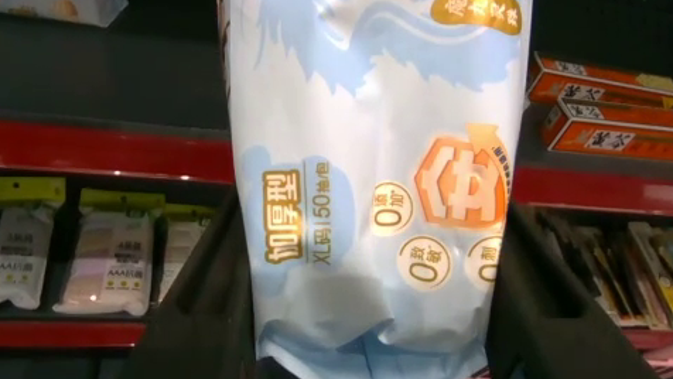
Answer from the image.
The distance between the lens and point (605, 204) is 509 mm.
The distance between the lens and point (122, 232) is 752 mm.
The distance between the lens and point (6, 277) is 657 mm.
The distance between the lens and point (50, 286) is 685 mm.
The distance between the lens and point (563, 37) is 659 mm.
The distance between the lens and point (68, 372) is 956 mm.
